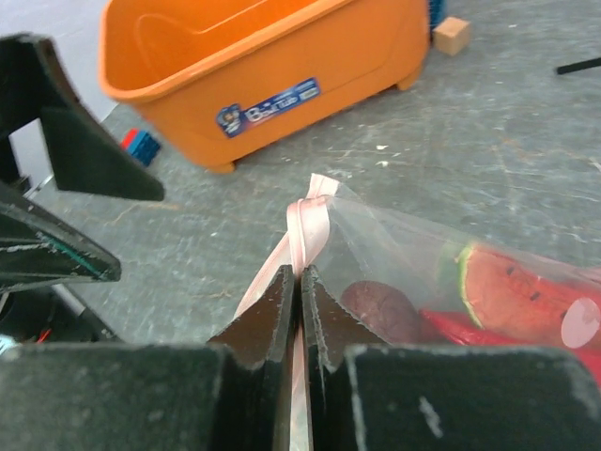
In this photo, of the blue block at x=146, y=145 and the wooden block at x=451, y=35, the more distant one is the blue block.
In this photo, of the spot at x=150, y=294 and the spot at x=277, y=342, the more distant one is the spot at x=150, y=294.
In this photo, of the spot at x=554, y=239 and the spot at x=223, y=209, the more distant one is the spot at x=223, y=209.
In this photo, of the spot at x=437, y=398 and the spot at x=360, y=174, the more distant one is the spot at x=360, y=174.
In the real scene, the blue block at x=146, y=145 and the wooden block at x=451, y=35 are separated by 44 centimeters, point to point.
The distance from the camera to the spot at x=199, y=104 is 42 centimeters.
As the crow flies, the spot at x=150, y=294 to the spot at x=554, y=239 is 43 centimeters.
